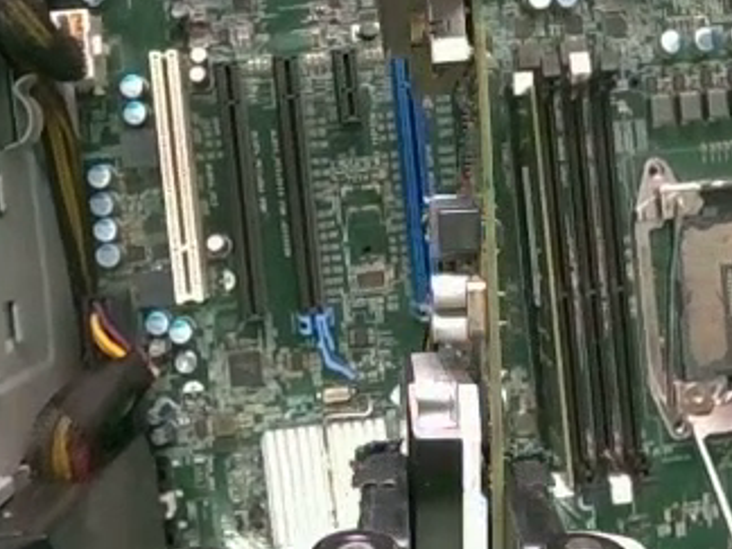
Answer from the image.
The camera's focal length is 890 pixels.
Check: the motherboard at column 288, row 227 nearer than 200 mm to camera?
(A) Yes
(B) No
(B)

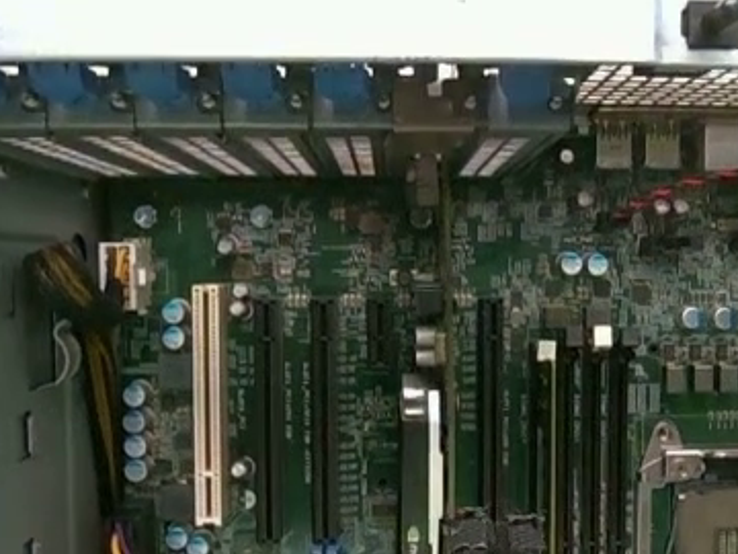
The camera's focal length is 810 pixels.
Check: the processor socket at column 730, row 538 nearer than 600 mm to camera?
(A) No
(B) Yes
(B)

